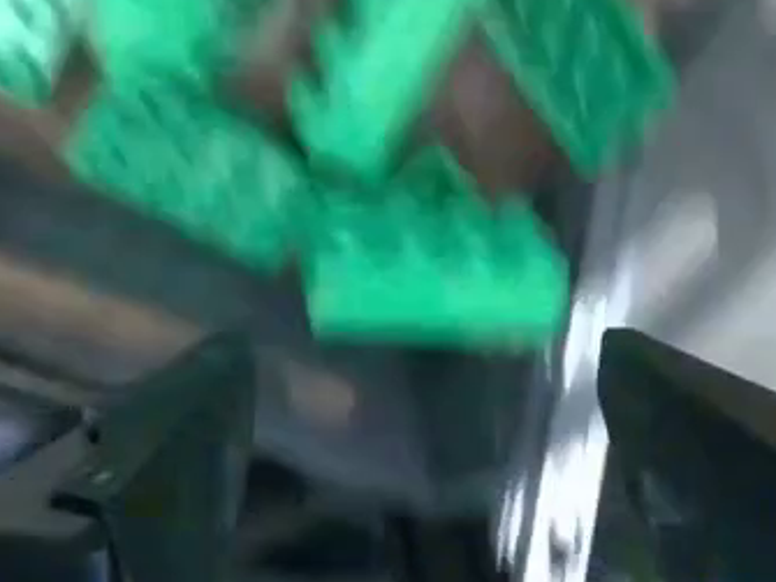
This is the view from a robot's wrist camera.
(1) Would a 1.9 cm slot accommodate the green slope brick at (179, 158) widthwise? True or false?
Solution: False.
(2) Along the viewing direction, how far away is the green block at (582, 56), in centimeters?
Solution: 20 cm.
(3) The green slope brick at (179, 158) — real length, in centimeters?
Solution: 6 cm.
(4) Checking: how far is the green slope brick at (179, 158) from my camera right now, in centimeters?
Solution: 20 cm.
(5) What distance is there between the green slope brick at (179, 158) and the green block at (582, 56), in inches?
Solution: 4 in.
